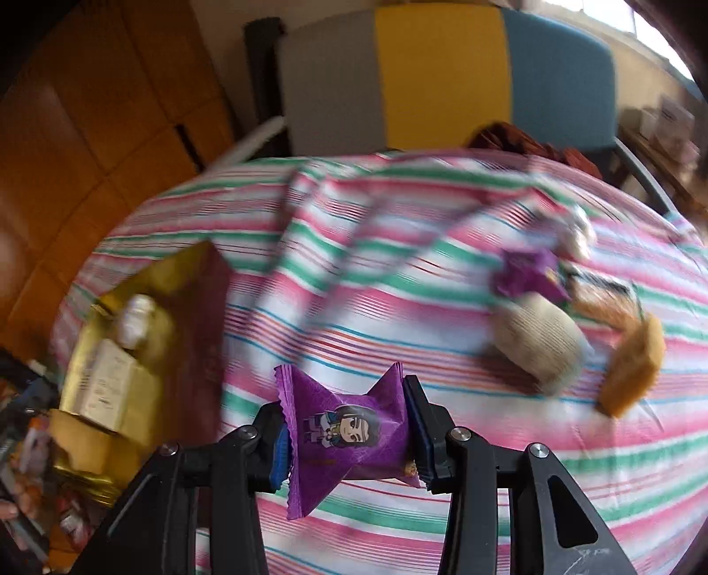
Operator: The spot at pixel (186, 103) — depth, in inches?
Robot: around 30.6 in
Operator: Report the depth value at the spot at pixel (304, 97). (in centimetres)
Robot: around 70.4 cm
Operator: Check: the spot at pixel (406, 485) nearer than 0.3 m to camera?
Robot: yep
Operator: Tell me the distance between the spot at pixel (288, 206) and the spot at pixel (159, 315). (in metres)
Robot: around 0.219 m
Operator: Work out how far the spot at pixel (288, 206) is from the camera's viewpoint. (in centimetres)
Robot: around 31.3 cm
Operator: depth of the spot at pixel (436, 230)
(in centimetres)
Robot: around 25.5 cm
